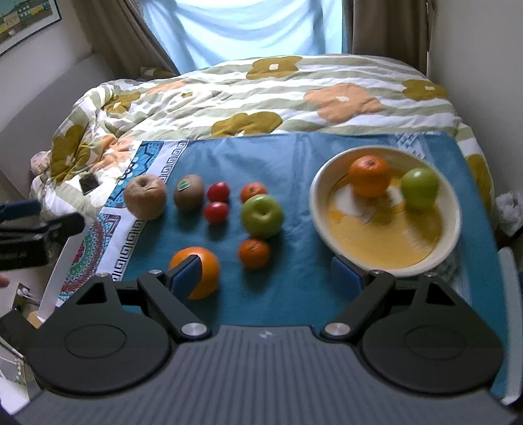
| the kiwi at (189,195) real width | 46 millimeters. |
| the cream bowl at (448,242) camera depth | 221 millimeters. |
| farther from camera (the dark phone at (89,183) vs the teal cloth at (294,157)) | The dark phone. |
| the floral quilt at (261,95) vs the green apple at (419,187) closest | The green apple. |
